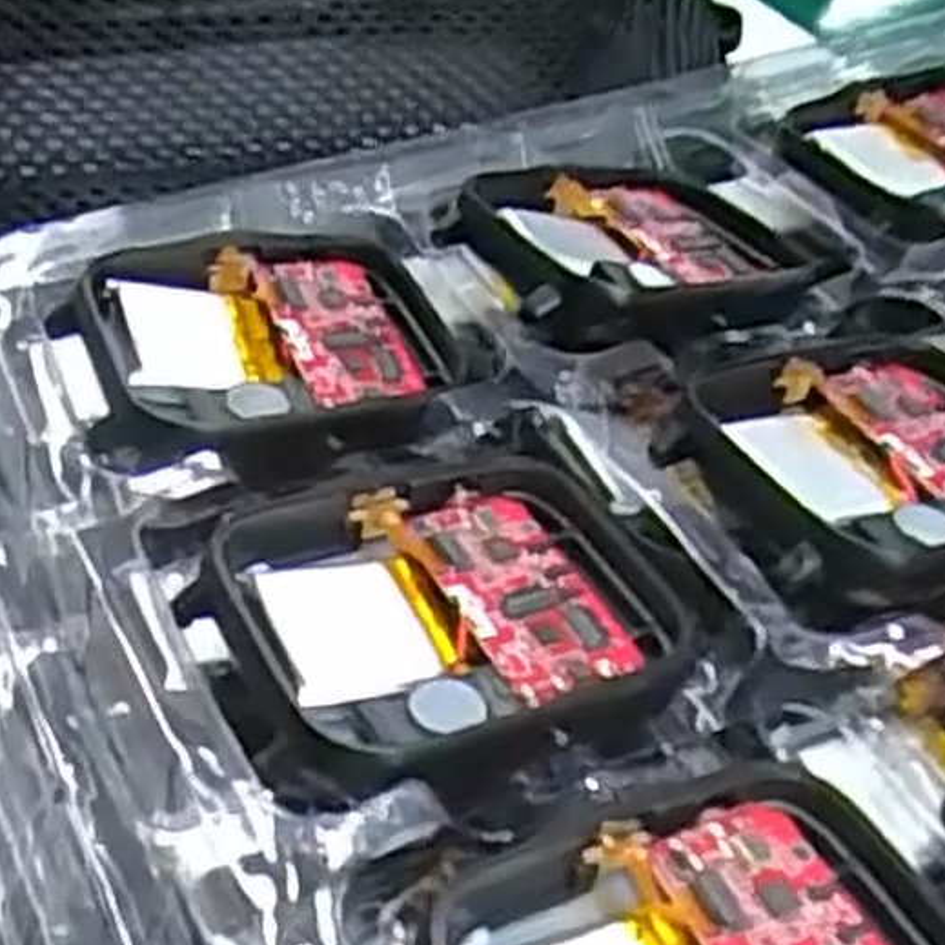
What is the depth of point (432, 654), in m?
0.141
